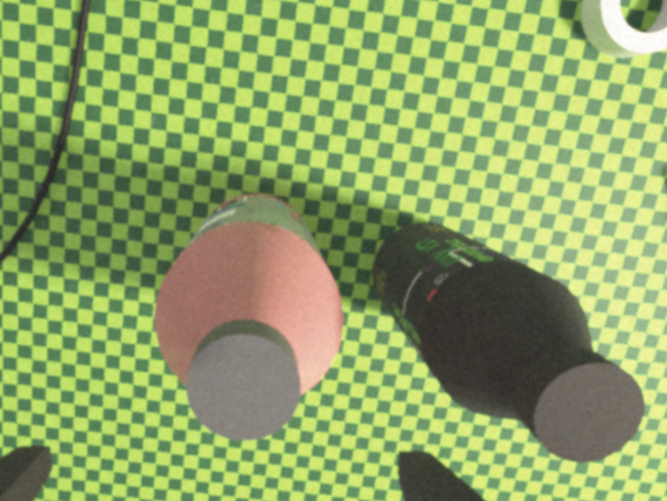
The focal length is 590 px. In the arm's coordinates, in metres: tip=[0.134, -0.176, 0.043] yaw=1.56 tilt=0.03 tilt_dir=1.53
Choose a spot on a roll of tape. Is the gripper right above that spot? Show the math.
Roll of tape: pixel (631, 43)
Going straight down, the gripper lands at: (232, 387)
Gap right in the image ≈ 0.185 m
Gap up in the image ≈ 0.103 m
Image right, in the arm's axes = (cos(yaw), sin(yaw)) = (cos(1.56), sin(1.56)) = (0.011, 1.000)
Image up, in the arm's axes = (-sin(yaw), cos(yaw)) = (-1.000, 0.011)
Move = gap right × image right + gap up × image up = 0.185 × (0.011, 1.000) + 0.103 × (-1.000, 0.011) = (-0.101, 0.186) m
Target = tip + move = (0.134, -0.176) + (-0.101, 0.186) = (0.033, 0.010) m
Distance to move = √((-0.101)² + 0.186²) = 0.212 m
Lined up (within 0.02 m)? 0.212 ≥ 0.02, so no
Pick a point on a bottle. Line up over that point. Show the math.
Bottle: pixel (257, 286)
Going straight down, the gripper lands at: (232, 387)
Gap right in the image ≈ 0.007 m
Gap up in the image ≈ 0.019 m
Image right, in the arm's axes = (cos(yaw), sin(yaw)) = (cos(1.56), sin(1.56)) = (0.011, 1.000)
Image up, in the arm's axes = (-sin(yaw), cos(yaw)) = (-1.000, 0.011)
Move = gap right × image right + gap up × image up = 0.007 × (0.011, 1.000) + 0.019 × (-1.000, 0.011) = (-0.019, 0.007) m
Target = tip + move = (0.134, -0.176) + (-0.019, 0.007) = (0.115, -0.169) m
Distance to move = √((-0.019)² + 0.007²) = 0.02025 m
Already lined up (within 0.02 m)? 0.02025 ≥ 0.02, so no
